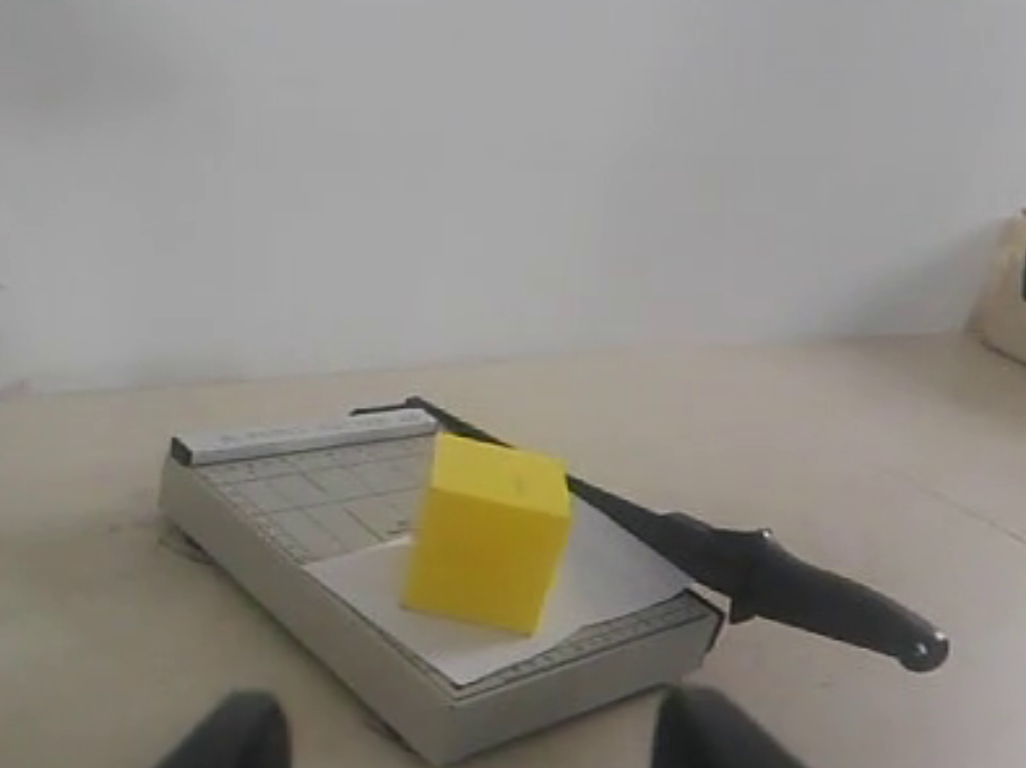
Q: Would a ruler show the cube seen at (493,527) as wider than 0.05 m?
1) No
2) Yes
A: 2
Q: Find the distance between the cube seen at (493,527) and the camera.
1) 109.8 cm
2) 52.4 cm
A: 2
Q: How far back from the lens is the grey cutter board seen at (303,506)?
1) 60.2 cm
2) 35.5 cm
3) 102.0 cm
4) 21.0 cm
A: 1
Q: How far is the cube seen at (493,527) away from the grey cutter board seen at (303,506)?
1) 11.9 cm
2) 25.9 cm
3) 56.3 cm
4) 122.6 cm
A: 1
